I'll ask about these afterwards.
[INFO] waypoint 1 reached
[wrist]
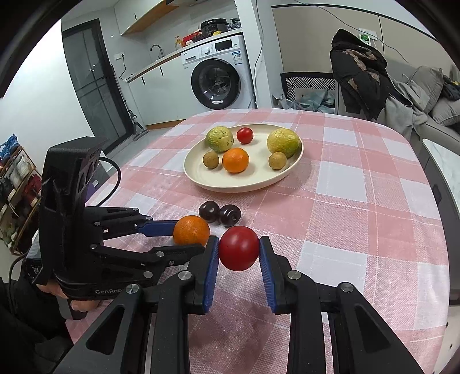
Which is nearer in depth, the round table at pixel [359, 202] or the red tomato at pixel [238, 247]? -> red tomato
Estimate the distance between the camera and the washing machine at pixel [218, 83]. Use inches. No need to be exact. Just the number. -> 59
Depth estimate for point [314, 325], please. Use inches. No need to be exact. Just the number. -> 2
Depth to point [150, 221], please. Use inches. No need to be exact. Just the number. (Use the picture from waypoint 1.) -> 7
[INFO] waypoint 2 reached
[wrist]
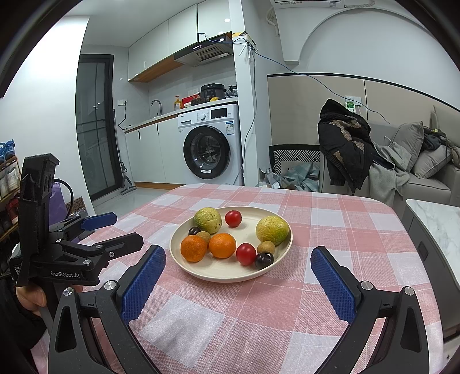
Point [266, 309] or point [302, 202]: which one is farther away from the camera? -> point [302, 202]
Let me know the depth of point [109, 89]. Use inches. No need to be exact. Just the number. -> 73
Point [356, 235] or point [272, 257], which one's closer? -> point [272, 257]
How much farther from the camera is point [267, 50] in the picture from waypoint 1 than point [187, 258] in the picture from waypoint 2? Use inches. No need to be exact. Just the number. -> 35
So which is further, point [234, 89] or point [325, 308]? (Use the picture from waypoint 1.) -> point [234, 89]
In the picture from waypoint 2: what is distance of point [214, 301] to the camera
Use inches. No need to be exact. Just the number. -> 8
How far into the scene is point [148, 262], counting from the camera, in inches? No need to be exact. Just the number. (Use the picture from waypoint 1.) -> 4
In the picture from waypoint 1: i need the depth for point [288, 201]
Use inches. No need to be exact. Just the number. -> 9
